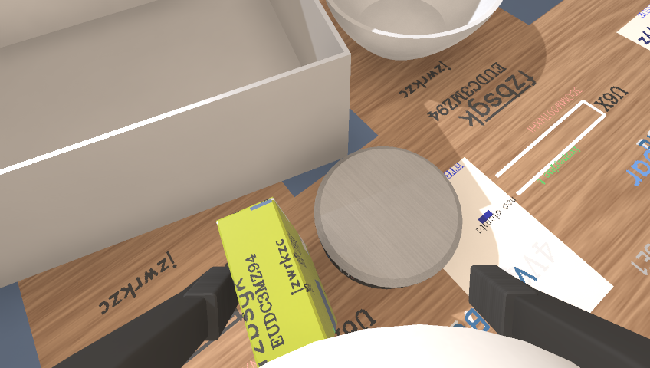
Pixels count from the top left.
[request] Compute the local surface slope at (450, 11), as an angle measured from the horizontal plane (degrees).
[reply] approx. 47 degrees
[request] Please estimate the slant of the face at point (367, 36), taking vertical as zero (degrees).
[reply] approx. 17 degrees
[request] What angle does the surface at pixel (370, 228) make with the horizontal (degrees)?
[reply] approx. 0 degrees
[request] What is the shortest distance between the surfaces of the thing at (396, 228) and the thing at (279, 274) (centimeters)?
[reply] approx. 1.0cm
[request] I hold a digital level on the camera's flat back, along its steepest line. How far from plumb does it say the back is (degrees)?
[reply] approx. 67 degrees
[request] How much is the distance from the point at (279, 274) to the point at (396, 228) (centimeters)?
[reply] approx. 8.4cm
